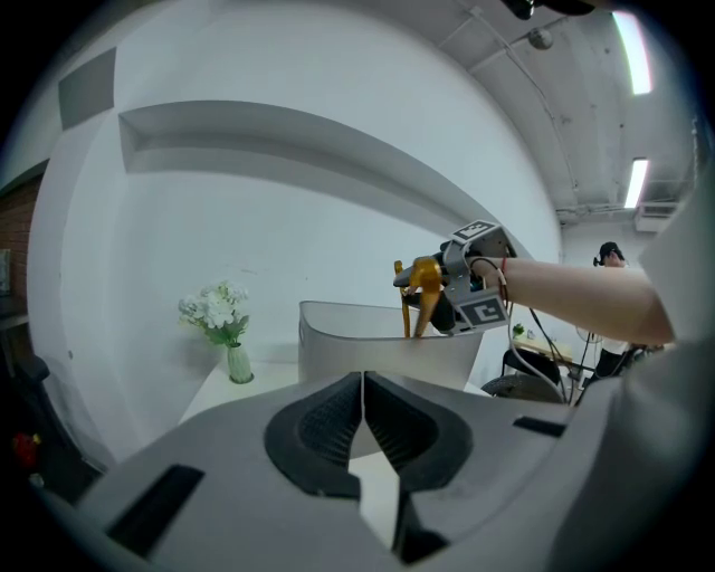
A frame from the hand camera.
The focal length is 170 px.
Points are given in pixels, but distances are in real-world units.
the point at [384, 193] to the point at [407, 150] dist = 18.7 centimeters
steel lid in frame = no
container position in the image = [334, 342]
